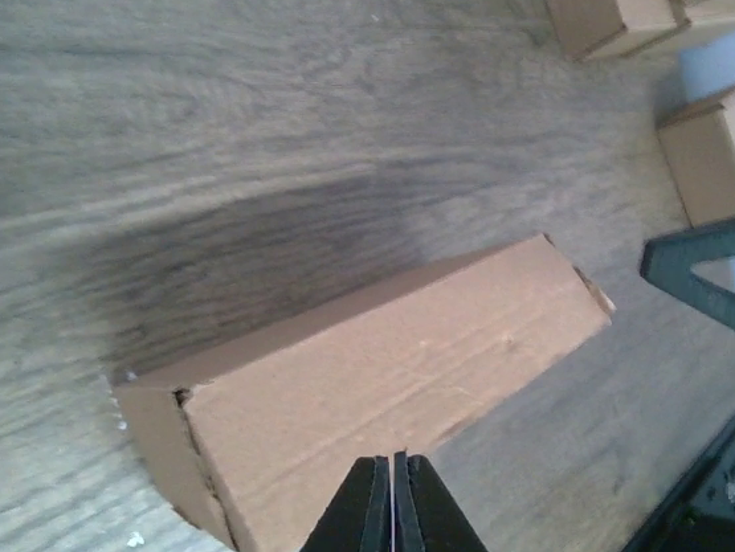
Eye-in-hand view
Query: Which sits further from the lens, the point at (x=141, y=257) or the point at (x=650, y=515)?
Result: The point at (x=650, y=515) is further.
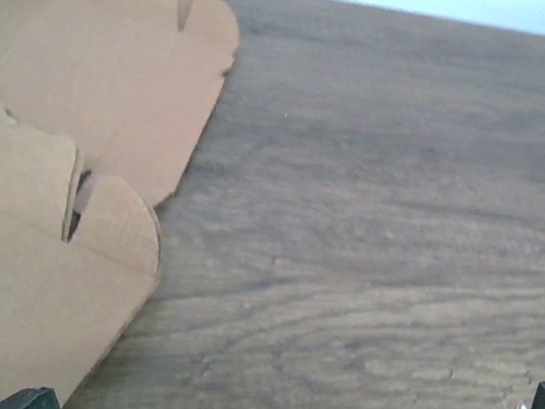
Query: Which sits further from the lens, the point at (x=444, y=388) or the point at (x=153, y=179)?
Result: The point at (x=153, y=179) is further.
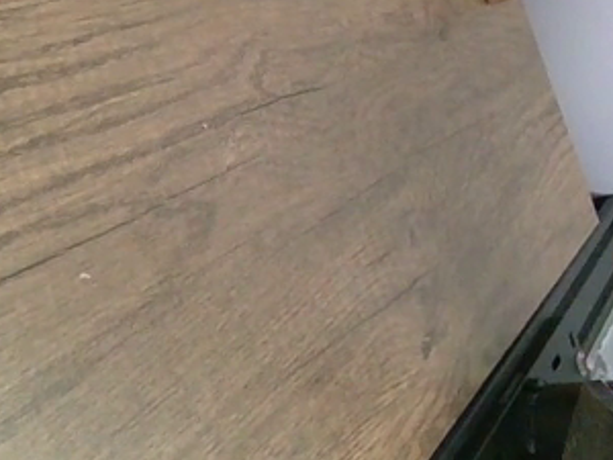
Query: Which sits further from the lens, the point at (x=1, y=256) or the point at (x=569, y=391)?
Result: The point at (x=569, y=391) is further.
